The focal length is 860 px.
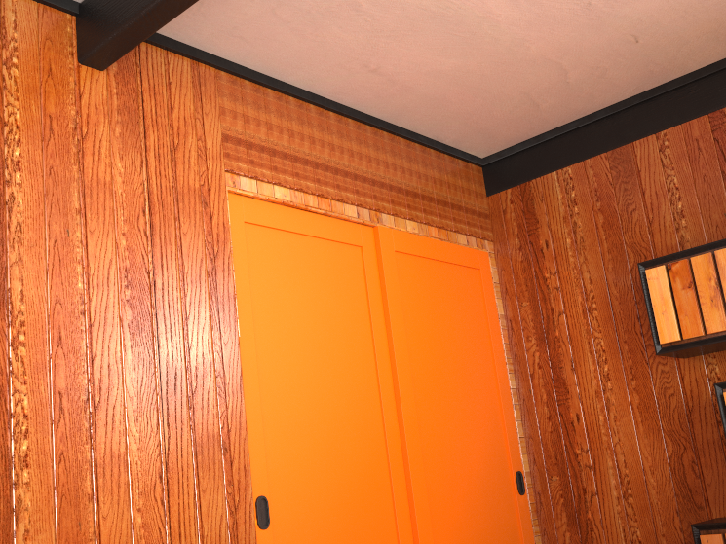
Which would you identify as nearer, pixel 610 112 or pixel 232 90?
pixel 232 90

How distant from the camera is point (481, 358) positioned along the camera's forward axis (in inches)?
162

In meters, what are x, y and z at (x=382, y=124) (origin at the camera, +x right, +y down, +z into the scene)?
(0.09, -0.67, 3.92)

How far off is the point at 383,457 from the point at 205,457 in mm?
945

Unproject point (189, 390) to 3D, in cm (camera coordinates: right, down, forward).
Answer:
(-55, 38, 274)

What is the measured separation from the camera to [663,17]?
11.0 feet

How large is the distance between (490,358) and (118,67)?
2226 millimetres

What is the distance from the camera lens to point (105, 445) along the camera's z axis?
2460mm

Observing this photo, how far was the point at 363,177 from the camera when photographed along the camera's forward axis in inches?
147

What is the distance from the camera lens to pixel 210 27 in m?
3.03

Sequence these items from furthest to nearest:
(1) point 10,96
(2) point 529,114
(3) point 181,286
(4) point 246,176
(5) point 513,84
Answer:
(2) point 529,114 > (5) point 513,84 > (4) point 246,176 > (3) point 181,286 > (1) point 10,96

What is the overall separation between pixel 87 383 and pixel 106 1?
118 centimetres

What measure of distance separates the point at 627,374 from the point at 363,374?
1251 mm

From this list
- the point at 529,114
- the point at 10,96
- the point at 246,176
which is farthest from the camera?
the point at 529,114

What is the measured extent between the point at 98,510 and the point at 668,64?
2.91 m

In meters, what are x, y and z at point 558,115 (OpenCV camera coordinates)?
(0.92, -0.74, 4.12)

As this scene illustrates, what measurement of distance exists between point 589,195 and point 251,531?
2.31m

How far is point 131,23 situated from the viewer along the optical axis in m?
2.58

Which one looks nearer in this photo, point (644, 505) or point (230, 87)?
point (230, 87)

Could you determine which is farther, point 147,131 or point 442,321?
point 442,321

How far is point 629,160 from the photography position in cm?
402

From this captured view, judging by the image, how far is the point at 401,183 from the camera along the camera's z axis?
3.94 metres

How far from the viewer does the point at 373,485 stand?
3355mm
